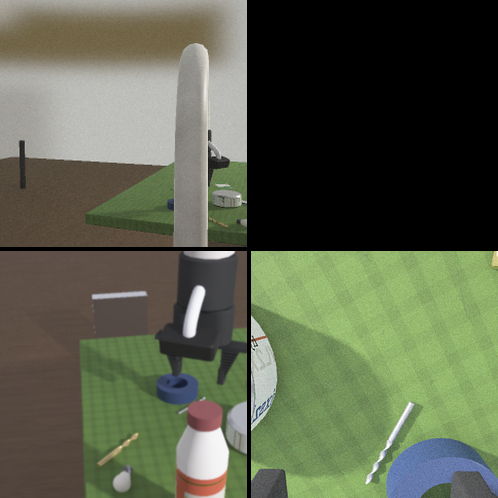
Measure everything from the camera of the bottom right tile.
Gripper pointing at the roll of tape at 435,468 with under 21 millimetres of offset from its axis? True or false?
false
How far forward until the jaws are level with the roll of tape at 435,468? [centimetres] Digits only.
4.1
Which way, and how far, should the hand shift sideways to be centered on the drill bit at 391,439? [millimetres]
12 right
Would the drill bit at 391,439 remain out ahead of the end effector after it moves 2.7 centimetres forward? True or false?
true
